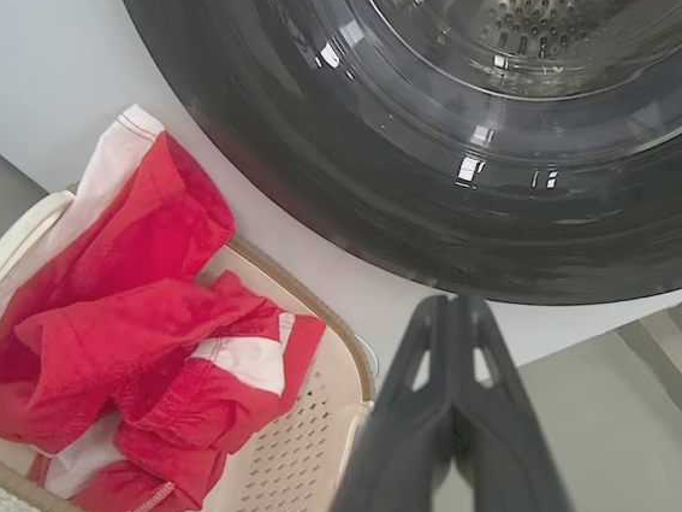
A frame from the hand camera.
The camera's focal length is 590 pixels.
Judging from the image, how far is the surface at (517, 310) from the surface at (603, 71)? No need to be exact. Don't use digits. -> Eight inches.
Is the surface at (84, 375) nearer to the point the photo was taken from than the surface at (517, 310)? -> Yes.
The surface at (563, 141) — depth? No need to be exact. Don't use digits. -> Sixteen inches.
Depth estimate for the surface at (603, 71), please. No need to be exact. Don't use digits. -> Fifteen inches.
What depth does the camera see the surface at (4, 192) at? No need to be exact. Don't use digits. -> Twenty inches.
Does the surface at (446, 274) sit beyond the 30 inches mark from the camera? -> No.
